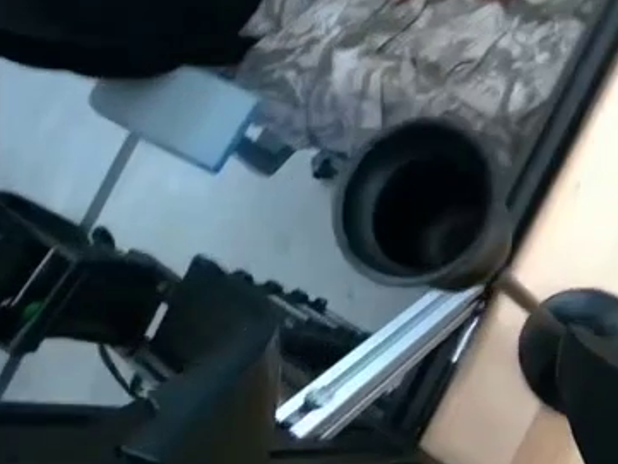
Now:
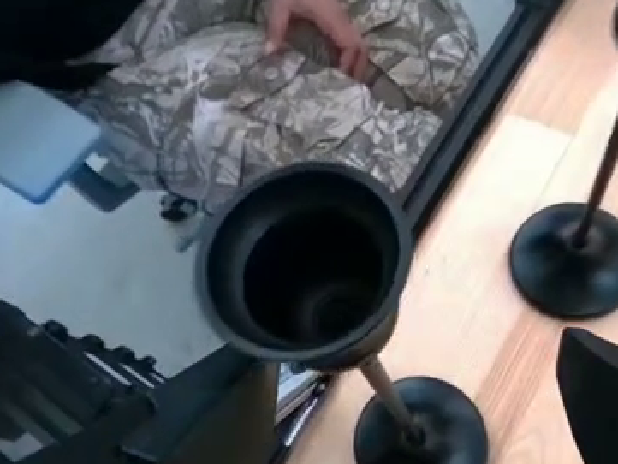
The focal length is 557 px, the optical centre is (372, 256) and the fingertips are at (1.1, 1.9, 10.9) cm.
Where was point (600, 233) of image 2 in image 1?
out of view
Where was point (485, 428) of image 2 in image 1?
out of view
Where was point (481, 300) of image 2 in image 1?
out of view
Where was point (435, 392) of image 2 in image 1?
[592, 303]
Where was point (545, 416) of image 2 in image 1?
out of view
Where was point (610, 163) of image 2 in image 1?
out of view
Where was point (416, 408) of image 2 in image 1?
[571, 319]
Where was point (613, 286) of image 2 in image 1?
out of view
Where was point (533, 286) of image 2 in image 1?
out of view
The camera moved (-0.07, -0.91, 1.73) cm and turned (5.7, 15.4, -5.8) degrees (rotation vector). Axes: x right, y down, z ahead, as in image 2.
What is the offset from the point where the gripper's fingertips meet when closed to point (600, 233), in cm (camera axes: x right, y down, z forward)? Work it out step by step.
Match in image 1: out of view, so can't triangulate
Depth ≈ 30.1 cm
Right of the camera = (x - centre x) * depth / focal length = (600 - 372) * 30.1 / 557 = 12.3 cm
Down from the camera = (y - centre y) * depth / focal length = (233 - 256) * 30.1 / 557 = -1.2 cm
Offset = (right, down, depth) - fingertips = (12.3, -1.2, 30.1) - (1.1, 1.9, 10.9) = (11.2, -3.1, 19.2) cm
Between the fingers? no
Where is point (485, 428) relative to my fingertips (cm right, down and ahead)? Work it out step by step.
Match in image 1: out of view, so can't triangulate
Depth ≈ 28.5 cm
Right of the camera = (x - centre x) * depth / focal length = (485 - 372) * 28.5 / 557 = 5.8 cm
Down from the camera = (y - centre y) * depth / focal length = (428 - 256) * 28.5 / 557 = 8.8 cm
Offset = (right, down, depth) - fingertips = (5.8, 8.8, 28.5) - (1.1, 1.9, 10.9) = (4.7, 6.9, 17.6) cm
Between the fingers? no
